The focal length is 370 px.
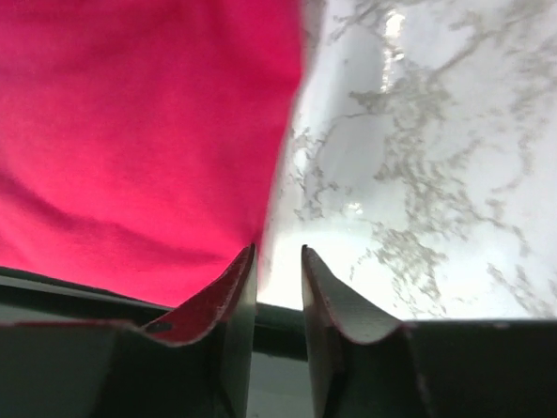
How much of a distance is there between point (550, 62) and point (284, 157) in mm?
96

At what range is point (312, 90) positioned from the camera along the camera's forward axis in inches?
5.23

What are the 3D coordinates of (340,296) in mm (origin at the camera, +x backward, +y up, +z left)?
(-94, -22, -16)

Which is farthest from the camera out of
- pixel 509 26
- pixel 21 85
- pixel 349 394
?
pixel 21 85

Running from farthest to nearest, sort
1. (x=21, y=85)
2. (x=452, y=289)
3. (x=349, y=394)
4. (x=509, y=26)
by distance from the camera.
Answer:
(x=452, y=289) > (x=21, y=85) > (x=509, y=26) > (x=349, y=394)

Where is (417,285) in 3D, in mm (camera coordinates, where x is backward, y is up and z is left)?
(-173, -36, -66)

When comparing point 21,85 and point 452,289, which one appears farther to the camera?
point 452,289

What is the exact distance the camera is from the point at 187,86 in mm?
132

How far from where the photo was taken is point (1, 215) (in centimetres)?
16.7

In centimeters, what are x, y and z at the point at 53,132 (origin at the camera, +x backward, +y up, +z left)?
(-14.4, 3.0, 8.9)

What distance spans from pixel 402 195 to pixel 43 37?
14.5cm

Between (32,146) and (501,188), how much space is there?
0.187 meters

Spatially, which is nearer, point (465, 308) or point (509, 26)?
point (509, 26)

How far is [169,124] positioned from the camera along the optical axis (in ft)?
0.456

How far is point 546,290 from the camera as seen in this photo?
0.164 meters

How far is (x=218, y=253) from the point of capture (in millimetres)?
167

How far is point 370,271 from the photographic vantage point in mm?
173

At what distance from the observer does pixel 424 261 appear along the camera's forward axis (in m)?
0.165

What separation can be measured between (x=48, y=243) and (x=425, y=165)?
0.167 metres

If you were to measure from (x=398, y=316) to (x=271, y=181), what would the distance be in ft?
0.316

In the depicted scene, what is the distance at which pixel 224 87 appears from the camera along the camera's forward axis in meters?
0.131

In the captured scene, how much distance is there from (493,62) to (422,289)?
10.3 cm

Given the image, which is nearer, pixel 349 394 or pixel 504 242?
pixel 349 394
